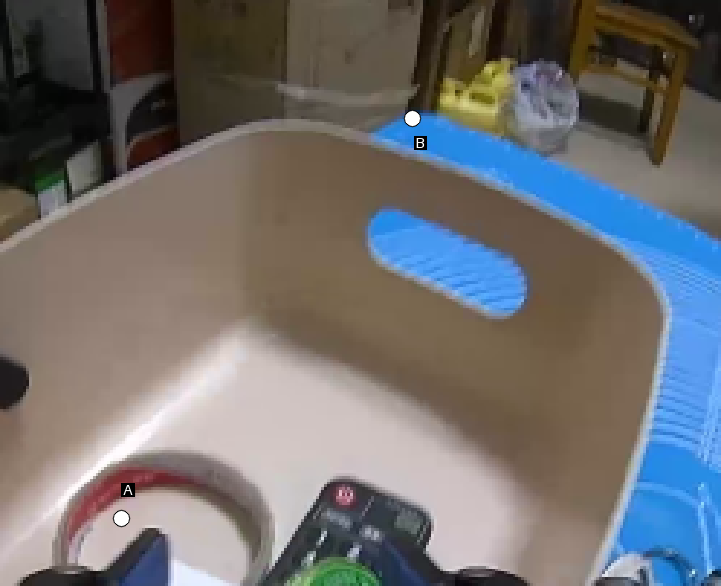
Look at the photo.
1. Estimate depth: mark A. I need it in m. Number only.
0.24
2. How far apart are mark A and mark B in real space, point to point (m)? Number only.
0.49
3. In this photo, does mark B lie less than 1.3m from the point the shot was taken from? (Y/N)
Y
